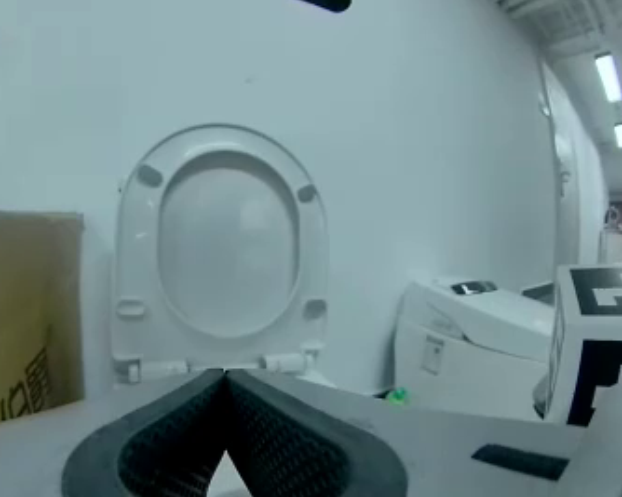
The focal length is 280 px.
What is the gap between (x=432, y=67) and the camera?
41.80 inches

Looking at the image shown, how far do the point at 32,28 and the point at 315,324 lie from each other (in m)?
0.913

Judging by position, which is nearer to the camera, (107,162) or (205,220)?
(205,220)

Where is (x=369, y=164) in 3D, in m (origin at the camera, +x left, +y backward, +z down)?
(-0.185, -0.874, -0.252)

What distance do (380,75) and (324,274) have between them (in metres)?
0.775

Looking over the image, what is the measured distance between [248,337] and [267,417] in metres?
0.362

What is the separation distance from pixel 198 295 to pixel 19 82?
63.4cm

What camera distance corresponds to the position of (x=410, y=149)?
0.973 m

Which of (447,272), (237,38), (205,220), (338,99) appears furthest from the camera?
(447,272)

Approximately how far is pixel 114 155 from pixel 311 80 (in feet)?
1.902

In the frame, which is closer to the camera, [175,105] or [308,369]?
[308,369]

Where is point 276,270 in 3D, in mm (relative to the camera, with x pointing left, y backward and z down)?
(54, -459, 37)

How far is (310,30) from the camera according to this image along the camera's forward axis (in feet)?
2.444

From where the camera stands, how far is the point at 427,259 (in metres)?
1.043

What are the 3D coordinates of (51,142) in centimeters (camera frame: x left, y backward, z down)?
(53.3, -40.1, -23.1)

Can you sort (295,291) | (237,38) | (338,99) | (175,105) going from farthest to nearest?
(338,99), (237,38), (175,105), (295,291)

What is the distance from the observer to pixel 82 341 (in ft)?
1.517

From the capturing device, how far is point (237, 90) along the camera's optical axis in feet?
2.081

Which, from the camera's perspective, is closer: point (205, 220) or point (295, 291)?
point (205, 220)

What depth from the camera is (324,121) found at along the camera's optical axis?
2.562 ft

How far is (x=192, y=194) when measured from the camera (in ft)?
1.284

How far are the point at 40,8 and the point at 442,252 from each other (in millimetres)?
1461

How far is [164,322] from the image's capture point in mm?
350
